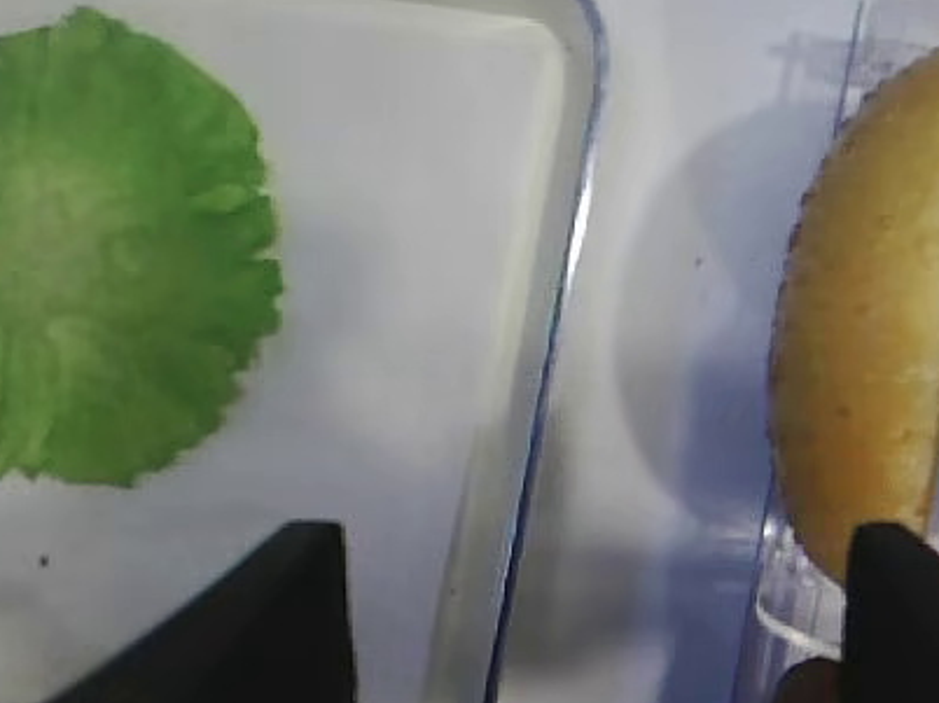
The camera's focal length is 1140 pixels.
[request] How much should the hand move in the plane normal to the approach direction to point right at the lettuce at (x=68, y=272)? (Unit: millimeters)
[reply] Left 134 millimeters, down 20 millimeters
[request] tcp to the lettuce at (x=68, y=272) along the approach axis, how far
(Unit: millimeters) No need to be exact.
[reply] 172 millimeters
